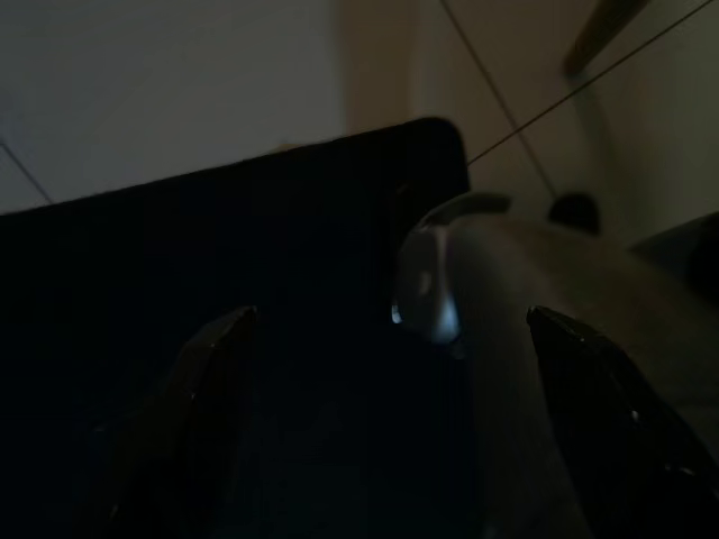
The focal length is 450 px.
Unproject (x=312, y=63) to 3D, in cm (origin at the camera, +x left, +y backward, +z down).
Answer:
(6.0, -54.6, -25.7)

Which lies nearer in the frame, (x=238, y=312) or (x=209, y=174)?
(x=238, y=312)

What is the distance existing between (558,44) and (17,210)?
73.4cm

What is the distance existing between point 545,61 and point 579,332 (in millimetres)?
601

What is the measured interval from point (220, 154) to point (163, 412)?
1.778ft

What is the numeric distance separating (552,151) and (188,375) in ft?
2.05

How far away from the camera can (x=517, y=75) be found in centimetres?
58.3

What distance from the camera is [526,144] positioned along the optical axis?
60.0cm

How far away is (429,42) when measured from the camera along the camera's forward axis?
1.804 feet

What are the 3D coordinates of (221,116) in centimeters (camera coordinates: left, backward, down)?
(17.5, -55.5, -19.5)

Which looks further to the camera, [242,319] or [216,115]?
[216,115]

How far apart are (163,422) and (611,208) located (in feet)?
2.21

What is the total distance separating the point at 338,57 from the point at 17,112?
0.41 m

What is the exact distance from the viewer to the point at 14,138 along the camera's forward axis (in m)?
0.55

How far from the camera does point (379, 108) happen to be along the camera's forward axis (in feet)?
1.82

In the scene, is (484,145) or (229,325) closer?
(229,325)

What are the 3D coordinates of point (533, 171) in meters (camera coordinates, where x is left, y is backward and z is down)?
(-0.235, -0.607, -0.137)

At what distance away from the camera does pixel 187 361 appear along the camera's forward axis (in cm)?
8.1

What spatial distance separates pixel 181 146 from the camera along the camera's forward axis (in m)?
0.56

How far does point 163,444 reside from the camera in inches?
2.56

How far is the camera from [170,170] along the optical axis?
1.851ft
